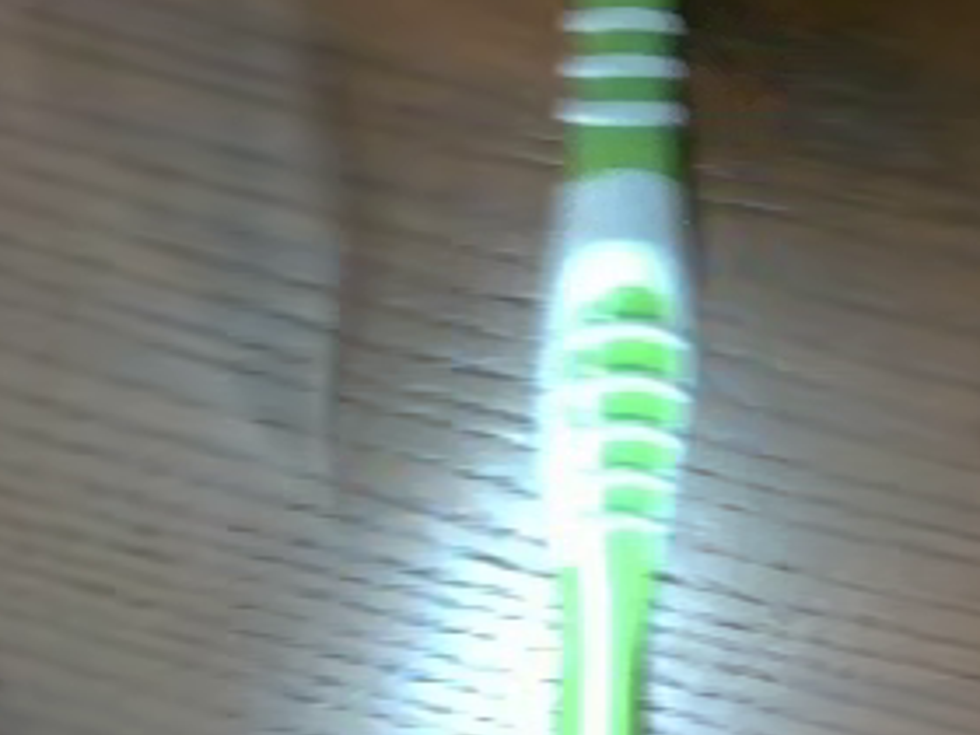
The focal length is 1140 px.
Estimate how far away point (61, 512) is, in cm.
12.2
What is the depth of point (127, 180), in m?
0.106
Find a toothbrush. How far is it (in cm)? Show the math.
Position in the image: (614, 320)
Edges: (540, 408), (687, 417)
Size in pixels = √((687 − 540)² + (417 − 408)²) = 147 px
Real size ≈ 1.3 cm
Distance = focal length × real size ÷ size in pixels = 1140 × 1.3 ÷ 147 = 10.1 cm
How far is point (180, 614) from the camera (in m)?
0.127
